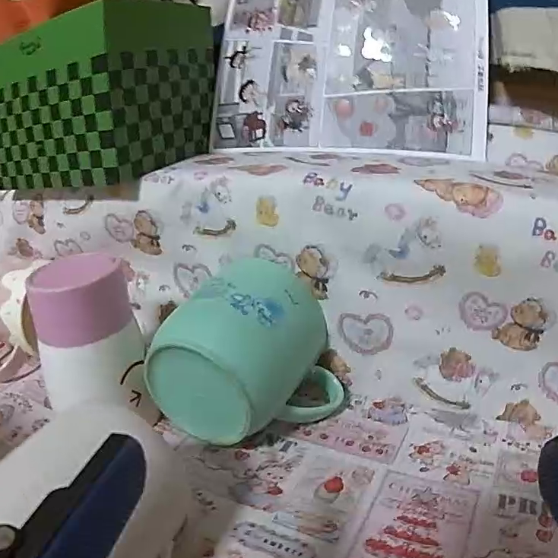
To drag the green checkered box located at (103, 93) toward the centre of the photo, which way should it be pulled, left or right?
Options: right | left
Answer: right
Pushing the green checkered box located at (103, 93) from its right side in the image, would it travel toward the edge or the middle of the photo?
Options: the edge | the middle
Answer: the edge
